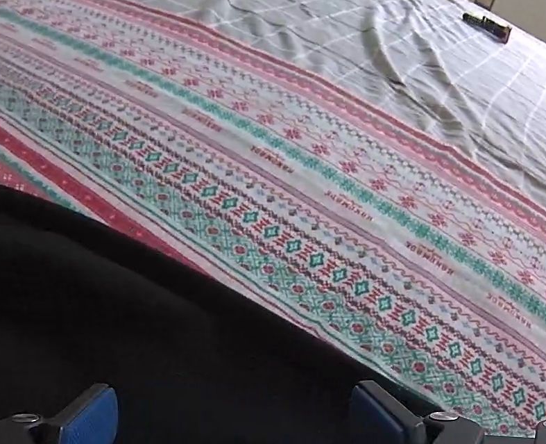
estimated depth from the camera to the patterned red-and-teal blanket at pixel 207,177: 35.9 centimetres
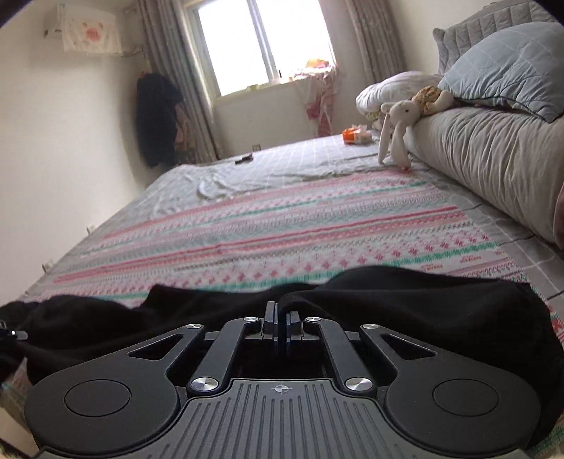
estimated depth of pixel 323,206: 60.1 centimetres
